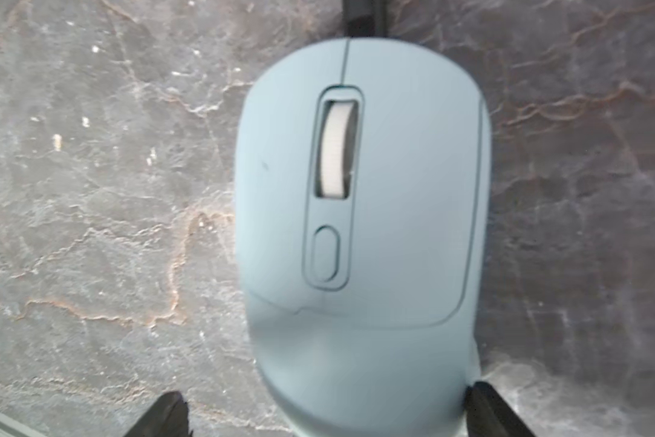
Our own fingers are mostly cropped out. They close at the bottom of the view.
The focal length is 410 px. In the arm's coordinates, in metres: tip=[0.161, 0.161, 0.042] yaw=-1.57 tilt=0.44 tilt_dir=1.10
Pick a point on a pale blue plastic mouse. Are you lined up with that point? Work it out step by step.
Pale blue plastic mouse: at (358, 89)
Spot straight below the gripper: (324, 426)
Offset right in the image ≈ 0.003 m
Offset up in the image ≈ 0.072 m
Image right, in the arm's axes = (cos(yaw), sin(yaw)) = (cos(-1.57), sin(-1.57)) = (0.001, -1.000)
Image up, in the arm's axes = (-sin(yaw), cos(yaw)) = (1.000, 0.001)
Move = offset right × image right + offset up × image up = 0.003 × (0.001, -1.000) + 0.072 × (1.000, 0.001) = (0.072, -0.003) m
Goal = tip + move = (0.161, 0.161) + (0.072, -0.003) = (0.233, 0.158) m
Distance to move = √(0.072² + (-0.003)²) = 0.072 m
Lined up (within 0.02 m)? 0.072 ≥ 0.02, so no
